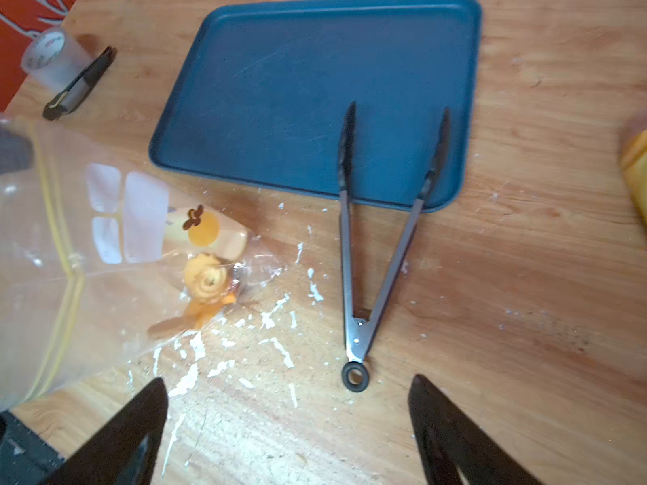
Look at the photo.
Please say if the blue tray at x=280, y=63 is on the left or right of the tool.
left
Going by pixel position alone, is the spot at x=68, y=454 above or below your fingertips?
Below
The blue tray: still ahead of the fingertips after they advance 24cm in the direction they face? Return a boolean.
True
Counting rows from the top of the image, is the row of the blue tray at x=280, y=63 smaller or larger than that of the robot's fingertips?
Smaller
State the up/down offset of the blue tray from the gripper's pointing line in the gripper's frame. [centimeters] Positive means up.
12
